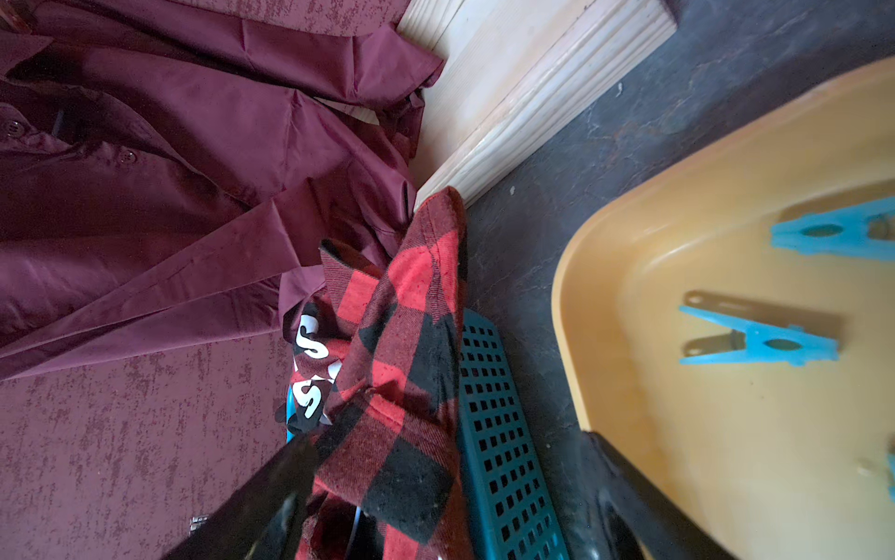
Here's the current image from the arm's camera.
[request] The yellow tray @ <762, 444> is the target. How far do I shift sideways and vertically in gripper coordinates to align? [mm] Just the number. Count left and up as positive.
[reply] -152, -47
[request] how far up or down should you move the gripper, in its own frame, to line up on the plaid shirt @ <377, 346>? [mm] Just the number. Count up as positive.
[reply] -42
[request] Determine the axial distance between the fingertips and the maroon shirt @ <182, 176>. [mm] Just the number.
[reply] 268
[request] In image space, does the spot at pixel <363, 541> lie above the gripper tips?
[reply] No
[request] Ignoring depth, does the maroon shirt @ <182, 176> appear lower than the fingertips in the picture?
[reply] No
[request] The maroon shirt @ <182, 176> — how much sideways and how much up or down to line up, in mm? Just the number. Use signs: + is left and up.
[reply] 273, 27
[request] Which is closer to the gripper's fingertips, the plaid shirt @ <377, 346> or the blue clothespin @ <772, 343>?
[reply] plaid shirt
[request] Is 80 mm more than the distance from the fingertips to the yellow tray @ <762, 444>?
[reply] No
